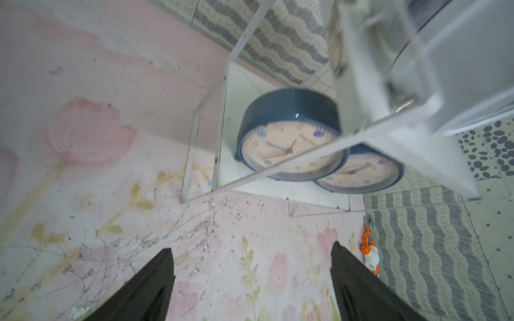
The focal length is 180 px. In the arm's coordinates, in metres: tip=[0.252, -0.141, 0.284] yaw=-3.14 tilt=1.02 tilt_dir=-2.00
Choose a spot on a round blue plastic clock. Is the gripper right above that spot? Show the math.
Round blue plastic clock: pixel (290, 122)
Spot straight below the gripper: (160, 246)
Offset right in the picture ≈ 0.045 m
Offset up in the picture ≈ 0.101 m
Picture right, in the arm's axes = (cos(yaw), sin(yaw)) = (cos(-3.14), sin(-3.14)) = (-1.000, -0.002)
Picture up, in the arm's axes = (-sin(yaw), cos(yaw)) = (0.002, -1.000)
Move = offset right × picture right + offset up × picture up = 0.045 × (-1.000, -0.002) + 0.101 × (0.002, -1.000) = (-0.045, -0.101) m
Goal = tip + move = (0.252, -0.141) + (-0.045, -0.101) = (0.207, -0.242) m
Distance to move = √((-0.045)² + (-0.101)²) = 0.111 m
Lined up (within 0.02 m)? 0.111 ≥ 0.02, so no
